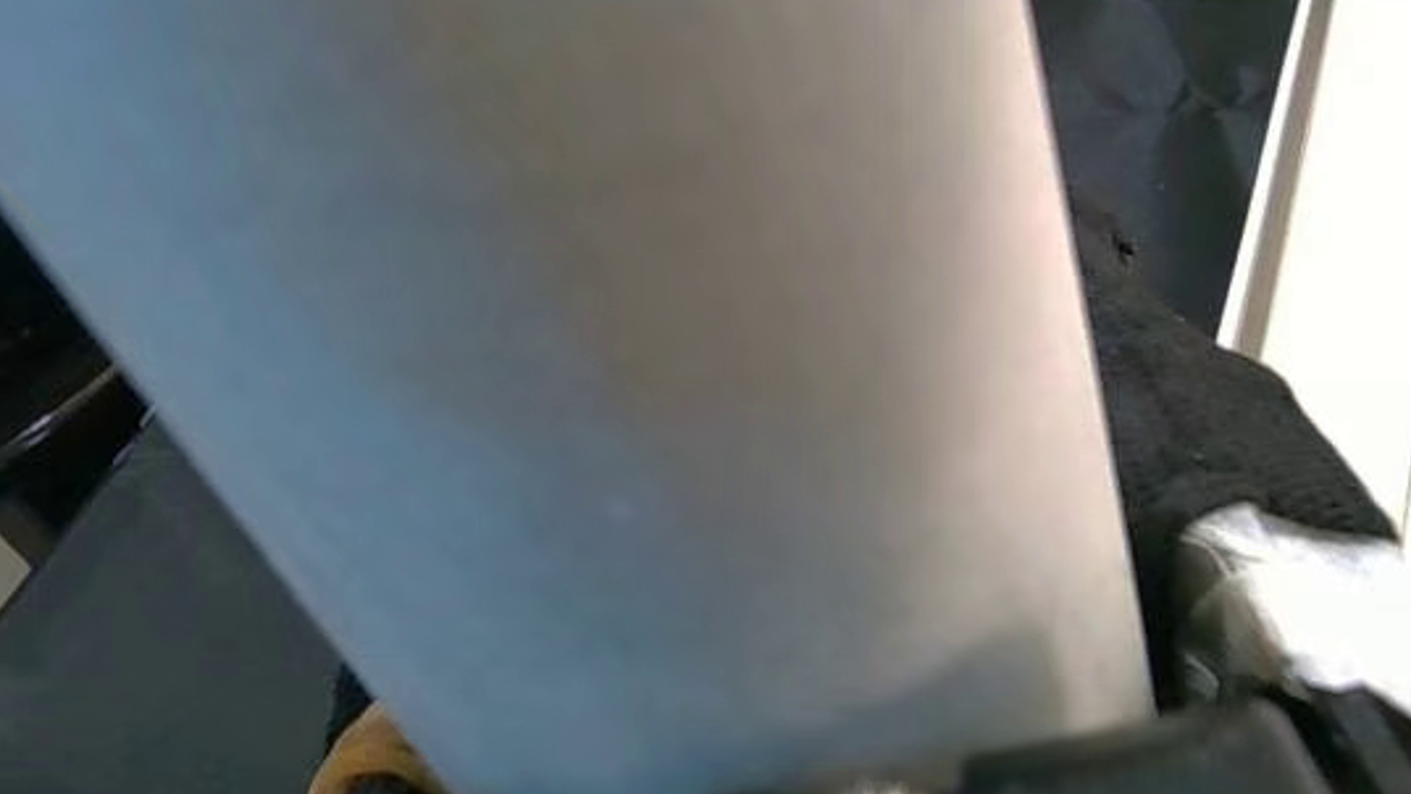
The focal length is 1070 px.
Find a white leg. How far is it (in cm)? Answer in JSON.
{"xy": [516, 190], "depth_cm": 4.8}
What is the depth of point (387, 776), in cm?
7.6
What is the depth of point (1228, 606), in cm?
7.1
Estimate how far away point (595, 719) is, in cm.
6.5
